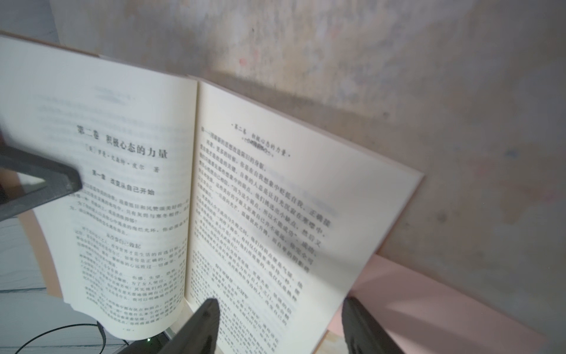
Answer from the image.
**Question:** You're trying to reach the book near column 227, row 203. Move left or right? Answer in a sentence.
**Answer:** To center on the book near column 227, row 203, the arm must translate left.

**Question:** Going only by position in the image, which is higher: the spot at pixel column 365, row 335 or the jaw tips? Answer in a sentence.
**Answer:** In the image, the jaw tips appear higher than the spot at pixel column 365, row 335.

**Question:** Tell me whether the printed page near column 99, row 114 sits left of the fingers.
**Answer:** Yes.

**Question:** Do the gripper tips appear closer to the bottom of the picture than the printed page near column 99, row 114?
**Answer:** Yes.

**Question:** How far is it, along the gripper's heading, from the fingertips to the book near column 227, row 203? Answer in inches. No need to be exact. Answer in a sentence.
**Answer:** The axial distance from the jaws to the book near column 227, row 203 is 2 in.

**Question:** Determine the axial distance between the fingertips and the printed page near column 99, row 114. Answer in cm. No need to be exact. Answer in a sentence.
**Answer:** Along the tool axis, the printed page near column 99, row 114 sits beyond the tool tip by 6 cm.

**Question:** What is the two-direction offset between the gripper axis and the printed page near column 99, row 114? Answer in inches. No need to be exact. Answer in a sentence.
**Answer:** In gripper coordinates, pointing the fingers straight at the printed page near column 99, row 114 calls for a shift of 4 in to the left and 3 in up.

